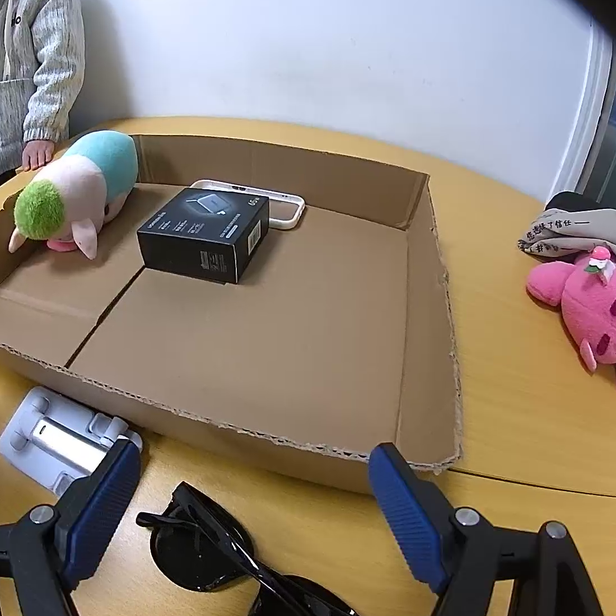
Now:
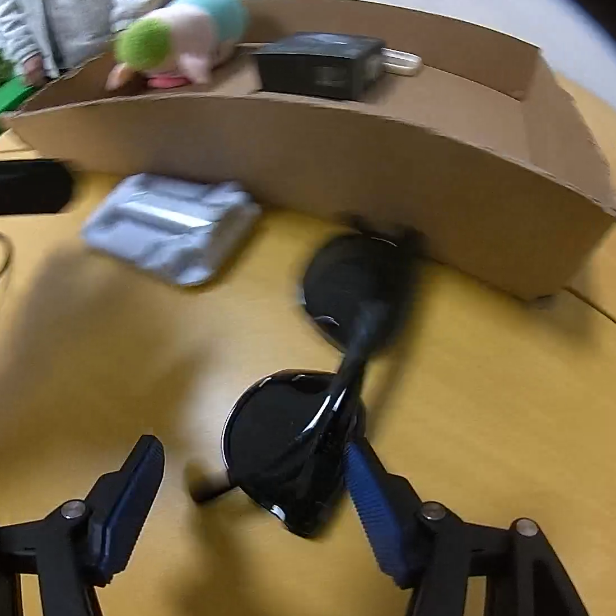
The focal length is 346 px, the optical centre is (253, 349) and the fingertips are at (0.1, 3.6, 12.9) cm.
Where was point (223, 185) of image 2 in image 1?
[109, 422]
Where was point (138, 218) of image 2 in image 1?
[44, 448]
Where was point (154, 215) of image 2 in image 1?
[56, 451]
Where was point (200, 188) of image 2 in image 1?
[91, 418]
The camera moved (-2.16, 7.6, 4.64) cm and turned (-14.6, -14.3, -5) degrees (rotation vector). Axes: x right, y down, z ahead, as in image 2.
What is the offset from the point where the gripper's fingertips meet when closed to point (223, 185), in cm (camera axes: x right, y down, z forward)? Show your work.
Match in image 1: (109, 422)
Lens distortion: too large to triangulate
Estimated depth ≈ 17.6 cm
Right of the camera ≈ -1.7 cm
Down from the camera ≈ -9.1 cm
Offset = (right, down, depth) − fingertips = (-1.7, -9.1, 17.6) − (0.1, 3.6, 12.9) = (-1.8, -12.7, 4.7) cm
Would closing now pinch that exact spot? no
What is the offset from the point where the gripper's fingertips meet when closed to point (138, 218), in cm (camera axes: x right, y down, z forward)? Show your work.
Match in image 1: (44, 448)
Lens distortion: too large to triangulate
Estimated depth ≈ 17.6 cm
Right of the camera ≈ -6.5 cm
Down from the camera ≈ -7.3 cm
Offset = (right, down, depth) − fingertips = (-6.5, -7.3, 17.6) − (0.1, 3.6, 12.9) = (-6.6, -10.9, 4.7) cm
Would closing now pinch that exact spot? no
